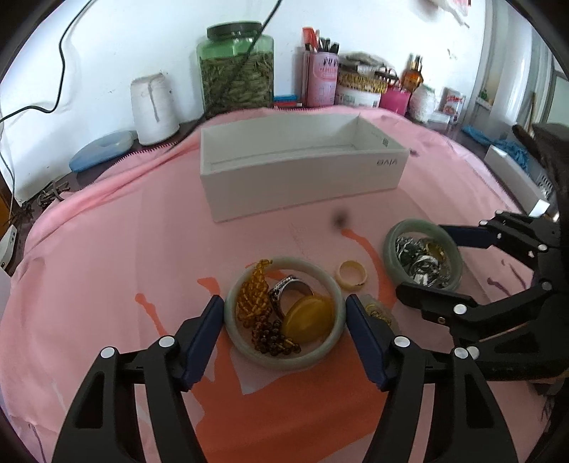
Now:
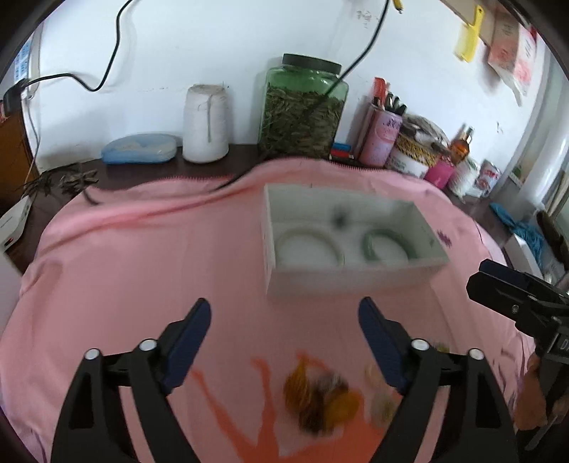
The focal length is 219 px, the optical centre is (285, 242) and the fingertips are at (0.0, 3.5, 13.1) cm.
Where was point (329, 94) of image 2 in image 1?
[253, 48]
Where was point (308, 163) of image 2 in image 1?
[249, 112]
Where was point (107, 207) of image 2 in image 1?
[76, 195]
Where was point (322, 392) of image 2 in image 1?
[278, 299]
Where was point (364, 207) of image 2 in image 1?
[308, 128]
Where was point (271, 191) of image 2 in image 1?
[206, 131]
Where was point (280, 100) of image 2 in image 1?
[212, 67]
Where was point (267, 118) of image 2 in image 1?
[205, 87]
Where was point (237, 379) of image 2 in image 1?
[187, 303]
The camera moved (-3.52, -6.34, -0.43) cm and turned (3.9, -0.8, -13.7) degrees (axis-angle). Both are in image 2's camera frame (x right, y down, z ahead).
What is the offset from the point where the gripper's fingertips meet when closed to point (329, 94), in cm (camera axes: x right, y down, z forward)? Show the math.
Same point in image 1: (253, 48)
Lens distortion: too large to triangulate
Depth by eye ~ 23.2 cm
Right of the camera ~ 5.7 cm
Down from the camera ~ -19.1 cm
Offset = (right, down, depth) - fingertips = (5.7, -19.1, 23.2) - (0.0, 3.5, 13.1) = (5.7, -22.6, 10.1) cm
Between the fingers? no
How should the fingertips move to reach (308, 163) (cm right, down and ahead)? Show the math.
Same point in image 1: (249, 112)
Lens distortion: too large to triangulate
Depth by eye ~ 28.5 cm
Right of the camera ~ 3.1 cm
Down from the camera ~ -10.8 cm
Offset = (right, down, depth) - fingertips = (3.1, -10.8, 28.5) - (0.0, 3.5, 13.1) = (3.1, -14.3, 15.4) cm
Between the fingers? no
